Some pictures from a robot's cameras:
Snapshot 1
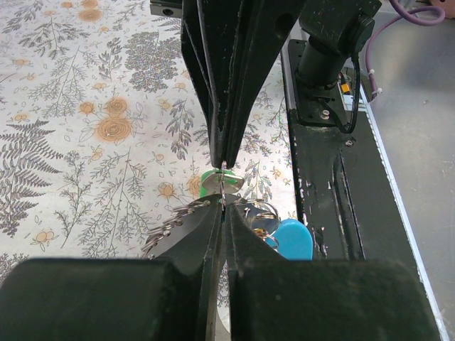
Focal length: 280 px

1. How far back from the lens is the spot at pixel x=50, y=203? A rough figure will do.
roughly 0.30m
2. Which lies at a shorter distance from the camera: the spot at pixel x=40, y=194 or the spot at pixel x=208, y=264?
the spot at pixel x=208, y=264
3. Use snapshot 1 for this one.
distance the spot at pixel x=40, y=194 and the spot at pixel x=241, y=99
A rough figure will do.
roughly 0.28m
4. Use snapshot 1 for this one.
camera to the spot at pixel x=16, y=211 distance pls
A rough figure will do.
roughly 0.29m
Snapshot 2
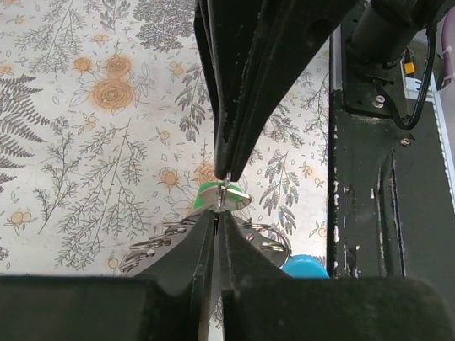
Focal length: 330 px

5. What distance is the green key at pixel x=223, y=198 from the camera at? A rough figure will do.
roughly 0.15m
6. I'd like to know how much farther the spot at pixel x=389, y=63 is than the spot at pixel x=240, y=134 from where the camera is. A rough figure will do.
roughly 0.25m
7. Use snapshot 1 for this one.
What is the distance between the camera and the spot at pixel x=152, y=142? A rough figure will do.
roughly 0.35m
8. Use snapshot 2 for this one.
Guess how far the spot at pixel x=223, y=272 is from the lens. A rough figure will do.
roughly 0.08m
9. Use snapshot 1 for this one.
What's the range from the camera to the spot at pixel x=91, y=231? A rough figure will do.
roughly 0.28m
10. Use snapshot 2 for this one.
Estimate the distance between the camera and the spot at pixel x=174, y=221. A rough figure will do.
roughly 0.29m
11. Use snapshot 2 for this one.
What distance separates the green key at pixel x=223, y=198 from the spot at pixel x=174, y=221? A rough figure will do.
roughly 0.14m
